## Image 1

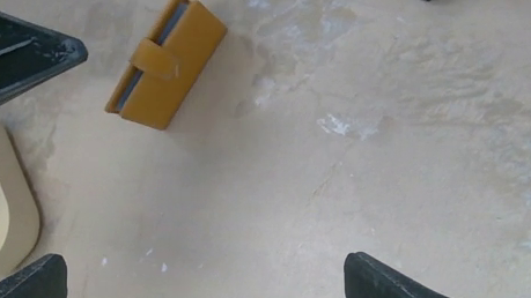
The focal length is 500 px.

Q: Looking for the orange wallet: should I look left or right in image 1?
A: left
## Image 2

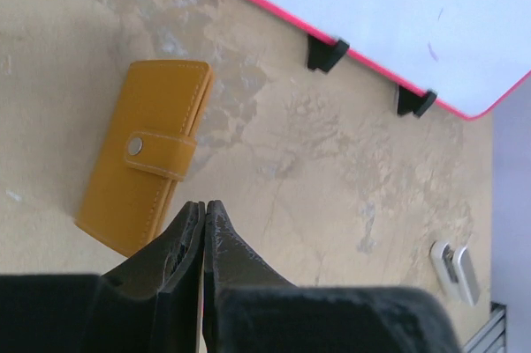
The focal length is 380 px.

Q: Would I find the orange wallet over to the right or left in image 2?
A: left
